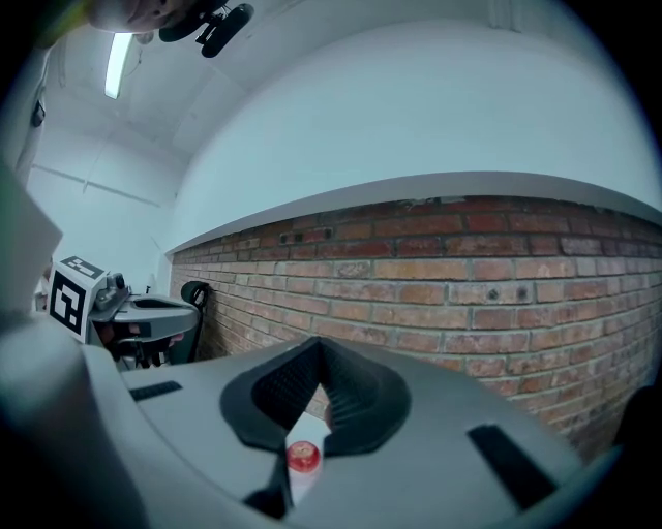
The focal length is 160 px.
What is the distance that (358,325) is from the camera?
0.40 meters

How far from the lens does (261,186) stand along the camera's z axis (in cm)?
48.7

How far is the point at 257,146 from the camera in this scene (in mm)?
585

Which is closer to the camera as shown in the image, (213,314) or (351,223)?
(351,223)

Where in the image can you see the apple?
[302,457]

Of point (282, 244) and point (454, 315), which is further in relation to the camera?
point (282, 244)

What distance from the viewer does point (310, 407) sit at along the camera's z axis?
0.42 meters

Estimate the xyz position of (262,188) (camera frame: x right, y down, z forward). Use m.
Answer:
(-0.217, -0.257, 0.481)

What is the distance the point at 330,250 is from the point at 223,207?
1.788 ft

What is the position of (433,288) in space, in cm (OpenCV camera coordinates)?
(25.6, 5.9, 32.5)

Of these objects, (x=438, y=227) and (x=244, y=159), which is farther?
(x=244, y=159)

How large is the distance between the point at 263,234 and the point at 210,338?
764 mm

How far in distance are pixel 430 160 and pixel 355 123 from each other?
0.24 meters

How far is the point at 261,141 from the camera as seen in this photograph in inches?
22.68

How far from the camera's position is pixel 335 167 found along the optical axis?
34.6 cm

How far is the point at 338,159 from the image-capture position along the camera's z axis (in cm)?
34.6

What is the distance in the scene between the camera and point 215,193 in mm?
723

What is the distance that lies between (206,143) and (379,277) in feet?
8.64
